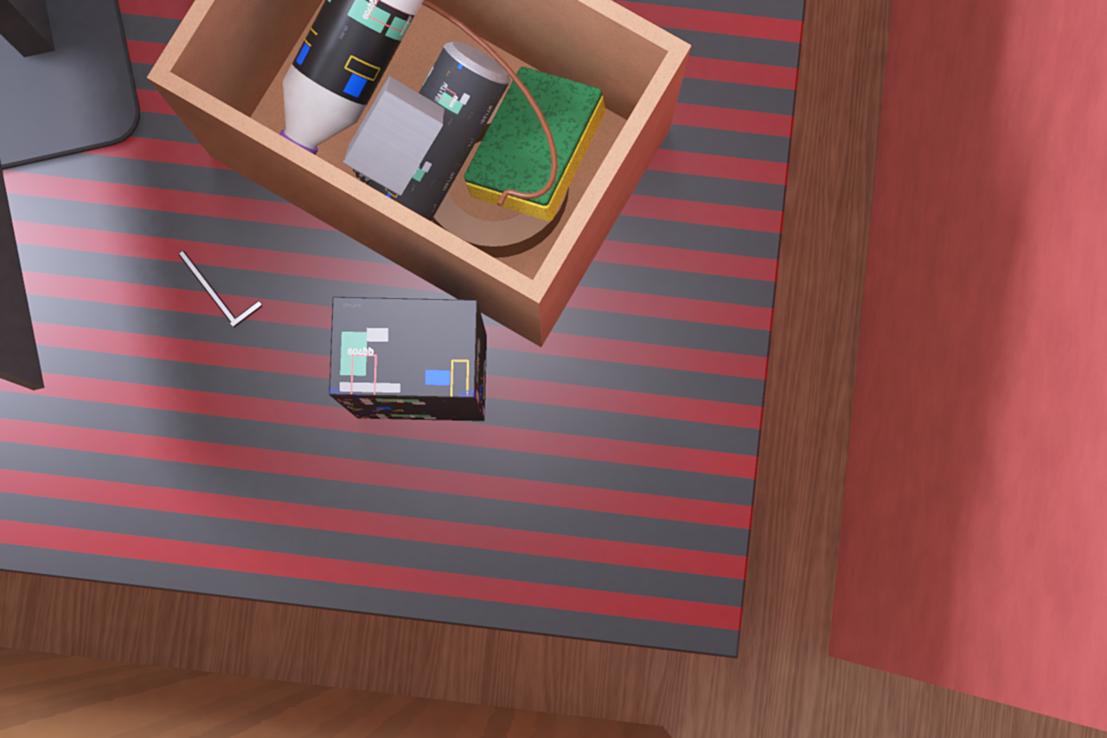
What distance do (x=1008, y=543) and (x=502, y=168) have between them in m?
0.49

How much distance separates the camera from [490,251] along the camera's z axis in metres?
1.34

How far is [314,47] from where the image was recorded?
124.4 centimetres

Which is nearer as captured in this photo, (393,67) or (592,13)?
(592,13)

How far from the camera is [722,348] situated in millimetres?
1366

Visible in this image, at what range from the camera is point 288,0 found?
1.32 metres

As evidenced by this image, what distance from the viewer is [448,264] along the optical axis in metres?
1.21

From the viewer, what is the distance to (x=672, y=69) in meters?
1.17

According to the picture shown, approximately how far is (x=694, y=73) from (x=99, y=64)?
1.535 feet

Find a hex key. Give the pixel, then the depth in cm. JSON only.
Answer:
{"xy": [216, 296], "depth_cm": 136.6}

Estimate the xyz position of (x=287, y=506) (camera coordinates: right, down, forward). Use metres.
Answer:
(-0.204, 0.106, 1.352)

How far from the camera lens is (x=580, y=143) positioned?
1.29 m

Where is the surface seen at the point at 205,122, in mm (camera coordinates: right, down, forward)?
(-239, -170, 1214)

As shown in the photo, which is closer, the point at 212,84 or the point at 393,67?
the point at 212,84

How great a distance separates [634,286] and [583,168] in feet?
0.33

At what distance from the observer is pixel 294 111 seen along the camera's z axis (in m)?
1.26

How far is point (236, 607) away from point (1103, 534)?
1.32 meters

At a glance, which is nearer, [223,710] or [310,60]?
[310,60]

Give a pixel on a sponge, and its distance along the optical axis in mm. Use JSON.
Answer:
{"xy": [527, 145], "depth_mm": 1286}
